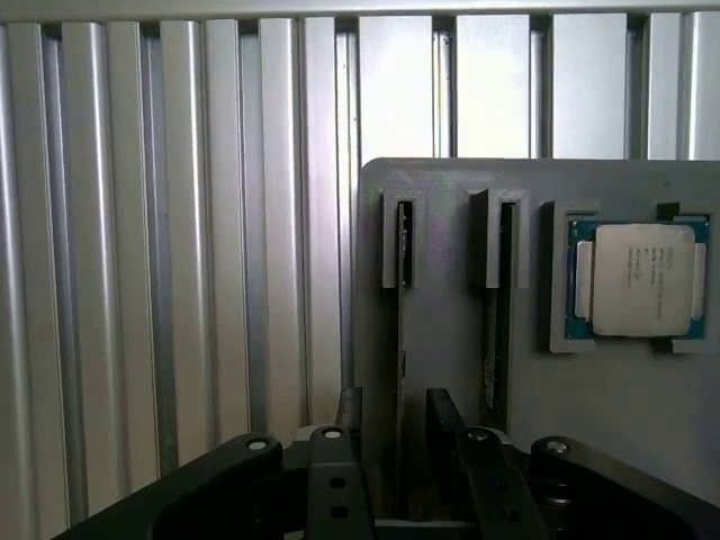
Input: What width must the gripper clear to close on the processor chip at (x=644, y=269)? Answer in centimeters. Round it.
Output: It's about 4 centimetres across.
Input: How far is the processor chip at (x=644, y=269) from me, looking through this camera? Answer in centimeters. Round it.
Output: That's 16 centimetres.
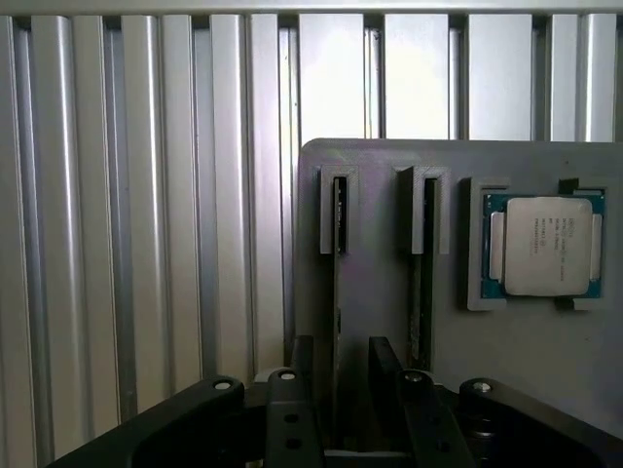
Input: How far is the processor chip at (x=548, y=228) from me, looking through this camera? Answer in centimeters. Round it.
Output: That's 16 centimetres.
